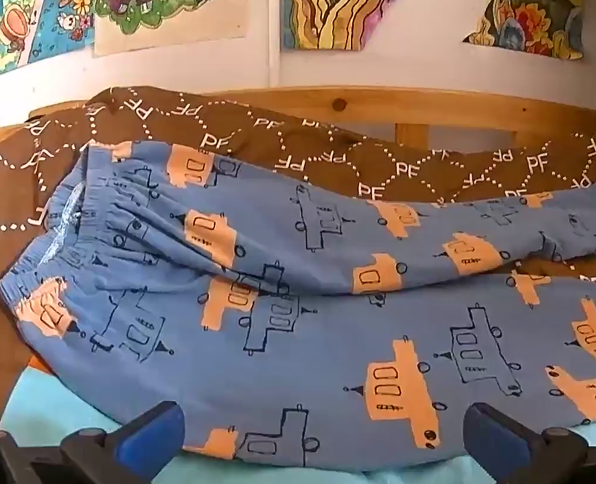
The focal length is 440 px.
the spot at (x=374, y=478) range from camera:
20 centimetres.
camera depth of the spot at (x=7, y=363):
20 centimetres.
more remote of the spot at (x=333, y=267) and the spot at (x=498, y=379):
The spot at (x=333, y=267).
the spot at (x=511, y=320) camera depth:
31 centimetres.
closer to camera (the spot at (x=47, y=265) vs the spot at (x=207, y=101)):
The spot at (x=47, y=265).
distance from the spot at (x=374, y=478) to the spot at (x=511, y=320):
18 centimetres.
